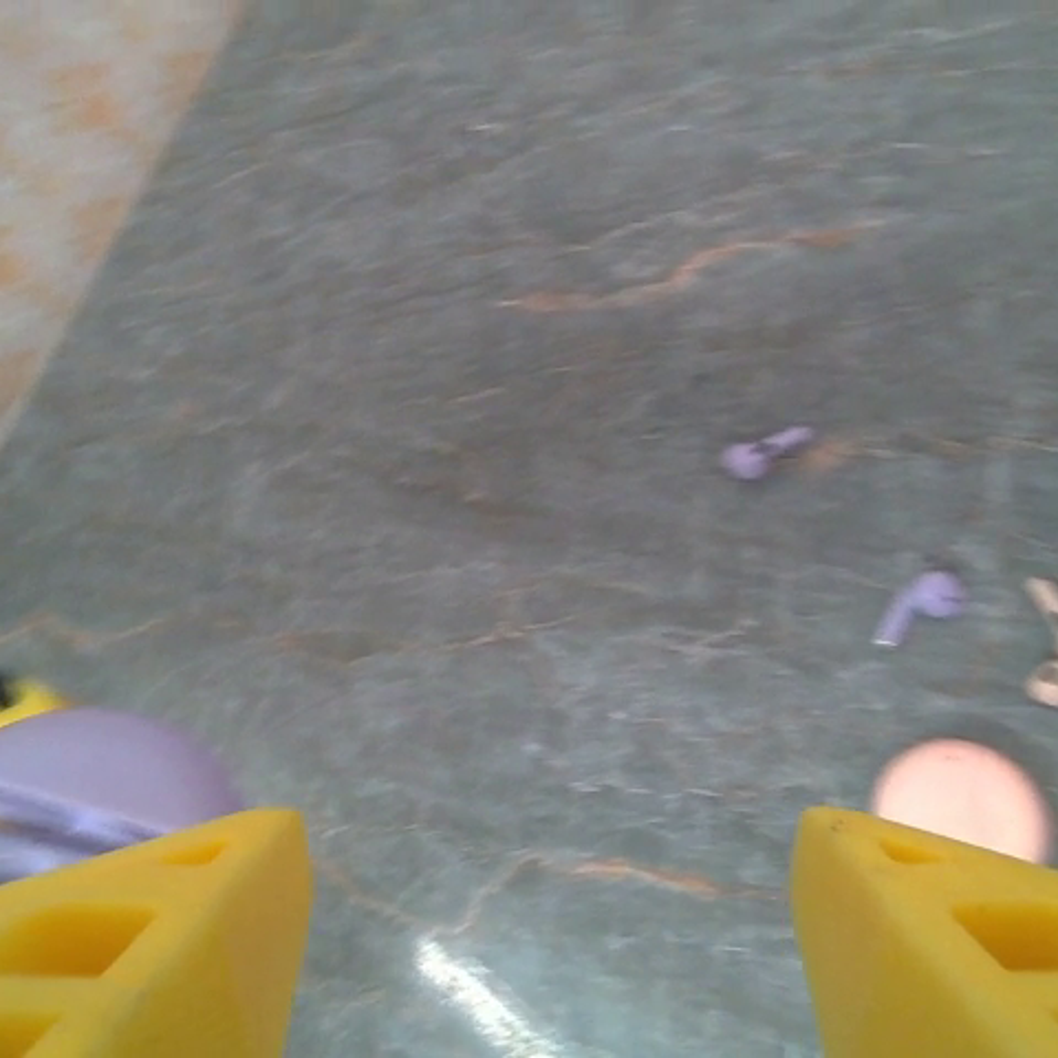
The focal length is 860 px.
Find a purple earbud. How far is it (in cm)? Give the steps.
Location: (937, 594)
Opposite edges: (877, 626), (962, 583)
Apparent span = sqrt((962 - 877)^2 + (626 - 583)^2) = 95 px
Physical span: about 3.2 cm
Depth = focal length * physical span / apparent span = 860 * 3.2 / 95 = 29.0 cm
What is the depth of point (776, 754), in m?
0.31
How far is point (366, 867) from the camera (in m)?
0.37
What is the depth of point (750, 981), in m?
0.29
